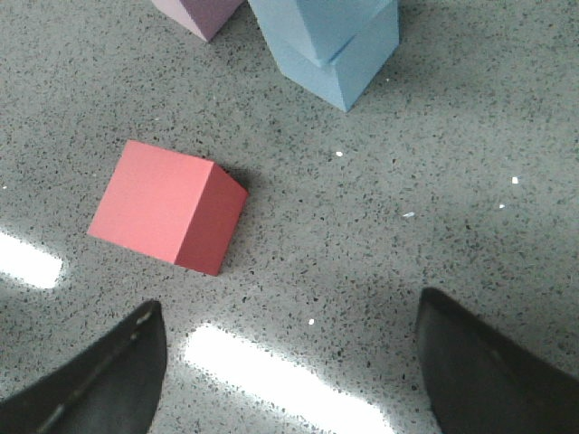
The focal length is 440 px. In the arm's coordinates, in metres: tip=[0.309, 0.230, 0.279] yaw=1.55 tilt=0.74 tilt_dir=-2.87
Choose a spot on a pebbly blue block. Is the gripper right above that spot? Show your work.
Pebbly blue block: at (338, 81)
Where the gripper would land: (369, 348)
Offset right in the picture ≈ 0.000 m
Offset up in the picture ≈ 0.152 m
Picture right, in the arm's axes = (cos(yaw), sin(yaw)) = (cos(1.55), sin(1.55)) = (0.021, 1.000)
Picture up, in the arm's axes = (-sin(yaw), cos(yaw)) = (-1.000, 0.021)
Move = offset right × picture right + offset up × picture up = 0.000 × (0.021, 1.000) + 0.152 × (-1.000, 0.021) = (-0.152, 0.003) m
New position = tip + move = (0.309, 0.230) + (-0.152, 0.003) = (0.157, 0.233) m
Length of the move = √((-0.152)² + 0.003²) = 0.152 m
Lined up (within 0.02 m)? 0.152 ≥ 0.02, so no
